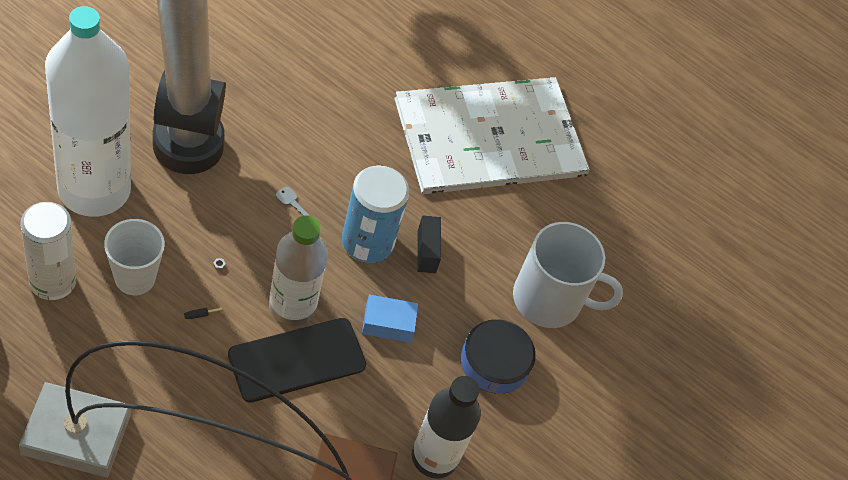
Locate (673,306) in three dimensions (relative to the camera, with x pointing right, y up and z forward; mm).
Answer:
(314, -84, 1712)

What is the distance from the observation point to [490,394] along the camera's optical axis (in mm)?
1601

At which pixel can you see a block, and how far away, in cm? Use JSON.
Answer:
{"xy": [390, 318], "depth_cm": 160.2}

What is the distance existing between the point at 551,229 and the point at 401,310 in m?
0.20

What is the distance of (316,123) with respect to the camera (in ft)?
5.80

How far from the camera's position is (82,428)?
4.780 ft

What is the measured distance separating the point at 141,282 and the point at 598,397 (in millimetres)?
555

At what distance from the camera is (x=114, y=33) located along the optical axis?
179.0cm

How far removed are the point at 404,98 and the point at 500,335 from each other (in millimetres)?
375

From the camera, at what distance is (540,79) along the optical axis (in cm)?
185.6

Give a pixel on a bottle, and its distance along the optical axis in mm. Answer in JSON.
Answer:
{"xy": [447, 428], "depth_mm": 1428}

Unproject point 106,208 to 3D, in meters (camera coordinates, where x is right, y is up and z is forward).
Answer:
(-0.381, 0.038, 1.631)

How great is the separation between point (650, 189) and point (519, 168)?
0.18m

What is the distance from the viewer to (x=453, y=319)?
5.404 feet

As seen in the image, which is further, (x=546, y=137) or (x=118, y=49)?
(x=546, y=137)

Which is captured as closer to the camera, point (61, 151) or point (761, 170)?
point (61, 151)

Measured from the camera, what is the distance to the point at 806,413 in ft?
5.45

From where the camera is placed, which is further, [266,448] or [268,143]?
[268,143]

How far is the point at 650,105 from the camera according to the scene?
188.3cm
